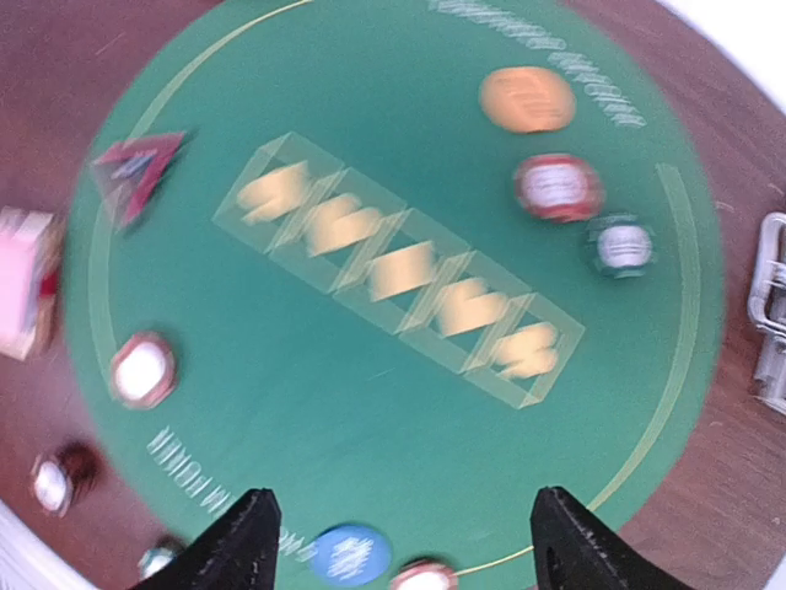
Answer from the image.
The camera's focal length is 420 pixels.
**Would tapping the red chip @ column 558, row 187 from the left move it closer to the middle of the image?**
no

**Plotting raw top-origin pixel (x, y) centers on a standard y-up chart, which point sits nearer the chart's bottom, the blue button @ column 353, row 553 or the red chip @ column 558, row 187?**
the red chip

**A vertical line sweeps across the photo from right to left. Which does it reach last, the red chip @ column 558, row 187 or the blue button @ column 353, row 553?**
the blue button

